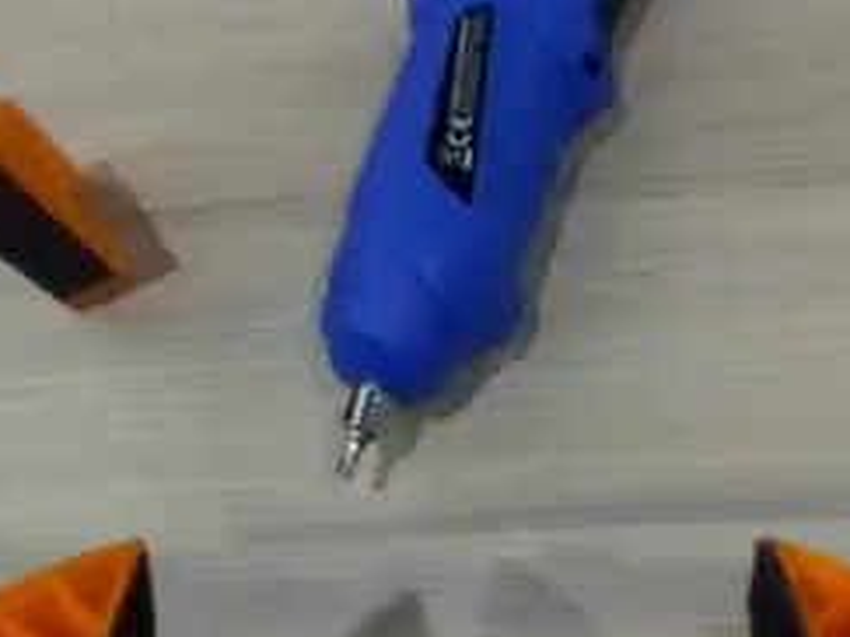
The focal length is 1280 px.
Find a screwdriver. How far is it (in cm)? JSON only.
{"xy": [505, 89], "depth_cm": 31.1}
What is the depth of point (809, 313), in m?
0.34
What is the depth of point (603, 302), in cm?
34.3
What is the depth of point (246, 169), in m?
0.36
